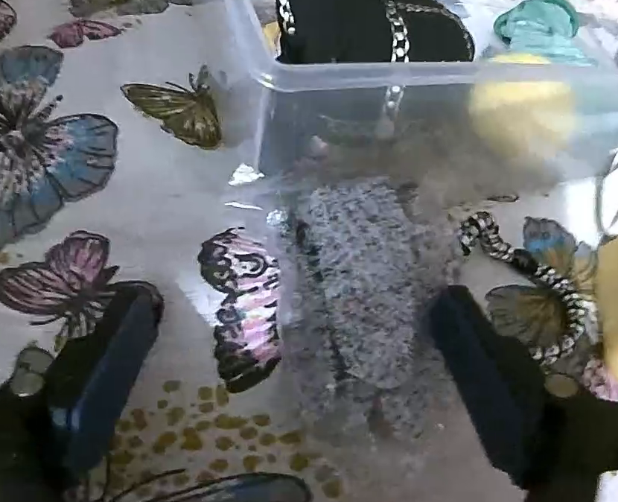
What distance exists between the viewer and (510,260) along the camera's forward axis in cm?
16.0

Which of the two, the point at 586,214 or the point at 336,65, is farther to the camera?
the point at 586,214

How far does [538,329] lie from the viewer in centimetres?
14.8

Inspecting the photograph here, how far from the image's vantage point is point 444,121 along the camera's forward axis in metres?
0.115

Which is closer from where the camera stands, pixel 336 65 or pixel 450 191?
pixel 336 65

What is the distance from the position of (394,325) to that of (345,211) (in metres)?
0.031

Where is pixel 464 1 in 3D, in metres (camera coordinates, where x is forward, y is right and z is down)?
(0.270, 0.111, -0.169)

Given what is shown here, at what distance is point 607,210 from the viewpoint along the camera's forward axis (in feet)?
0.575

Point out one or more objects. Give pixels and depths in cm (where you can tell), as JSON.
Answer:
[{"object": "clear plastic bin", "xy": [442, 76]}, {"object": "fuzzy grey cloth", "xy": [357, 280], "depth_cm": 11.0}, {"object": "butterfly-print tablecloth", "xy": [10, 138], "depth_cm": 14.0}]

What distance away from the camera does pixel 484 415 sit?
0.083 m

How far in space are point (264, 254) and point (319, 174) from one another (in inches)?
1.25

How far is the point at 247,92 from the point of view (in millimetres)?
95

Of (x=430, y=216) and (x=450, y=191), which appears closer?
(x=430, y=216)

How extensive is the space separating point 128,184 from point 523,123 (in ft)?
0.427

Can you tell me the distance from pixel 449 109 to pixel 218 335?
87 millimetres

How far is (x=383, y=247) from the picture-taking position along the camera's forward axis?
112 mm

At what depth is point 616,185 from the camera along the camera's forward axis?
6.79 inches

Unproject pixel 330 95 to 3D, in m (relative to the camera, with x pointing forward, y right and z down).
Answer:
(0.092, 0.005, -0.032)
